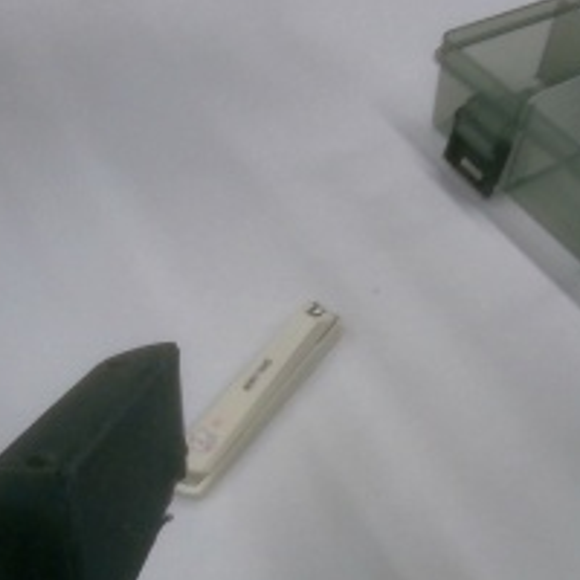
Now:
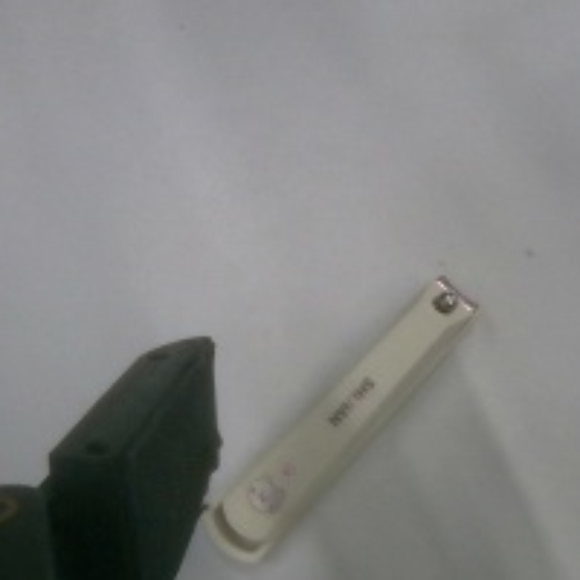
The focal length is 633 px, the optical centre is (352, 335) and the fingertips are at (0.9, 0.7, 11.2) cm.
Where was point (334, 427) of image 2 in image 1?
[246, 392]
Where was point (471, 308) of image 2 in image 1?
[334, 317]
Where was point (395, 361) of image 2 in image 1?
[284, 347]
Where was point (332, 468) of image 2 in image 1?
[248, 419]
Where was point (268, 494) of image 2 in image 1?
[204, 439]
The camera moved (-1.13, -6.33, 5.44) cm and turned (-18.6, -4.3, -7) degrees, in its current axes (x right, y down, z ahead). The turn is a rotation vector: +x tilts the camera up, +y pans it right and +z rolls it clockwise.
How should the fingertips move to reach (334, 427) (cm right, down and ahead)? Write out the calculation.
Match in image 1: (246, 392)
Lens distortion: small
With the camera's turn undone = (246, 392) rotated by (18.6, 4.3, 7) degrees = (299, 174)
Shift in y = 174 - 427 = -253 px
Pixels from centre = 174 - 335 = -161 px
Depth = (focal length * move down - pixels from centre * move ahead) / shift = (633 * (-6.33) - (-161) * 5.44) / (-253) = (-4006.89 - (-875.84)) / (-253) = -3131.05 / (-253) = 12.4 cm
Right of the camera = (x - centre x) * depth / focal length = (334 - 352) * 12.4 / 633 = -0.4 cm
Down from the camera = (y - centre y) * depth / focal length = (427 - 335) * 12.4 / 633 = 1.8 cm
From the fingertips = (right, down, depth) - fingertips = (-0.4, 1.8, 12.4) - (0.9, 0.7, 11.2) = (-1.3, 1.1, 1.2) cm
Between the fingers? maybe
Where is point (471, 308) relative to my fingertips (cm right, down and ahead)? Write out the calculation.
Match in image 1: (334, 317)
Lens distortion: small
With the camera's turn undone = (334, 317) rotated by (18.6, 4.3, 7) degrees = (398, 103)
Shift in y = 103 - 308 = -205 px
Pixels from centre = 103 - 335 = -232 px
Depth = (focal length * move down - pixels from centre * move ahead) / shift = (633 * (-6.33) - (-232) * 5.44) / (-205) = (-4006.89 - (-1262.08)) / (-205) = -2744.81 / (-205) = 13.4 cm
Right of the camera = (x - centre x) * depth / focal length = (471 - 352) * 13.4 / 633 = 2.5 cm
Down from the camera = (y - centre y) * depth / focal length = (308 - 335) * 13.4 / 633 = -0.6 cm
From the fingertips = (right, down, depth) - fingertips = (2.5, -0.6, 13.4) - (0.9, 0.7, 11.2) = (1.6, -1.3, 2.2) cm
Between the fingers? no
